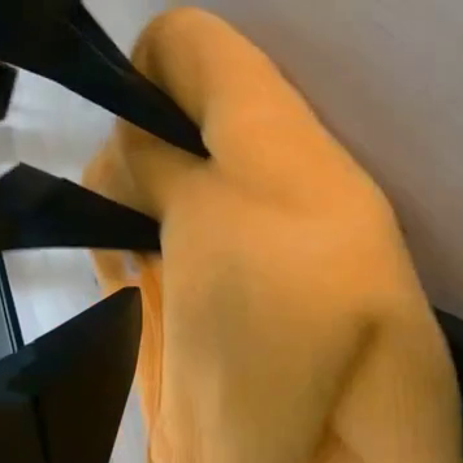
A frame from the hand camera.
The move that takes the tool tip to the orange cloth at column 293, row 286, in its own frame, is 3 millimeters right, 15 millimeters up and 17 millimeters back.
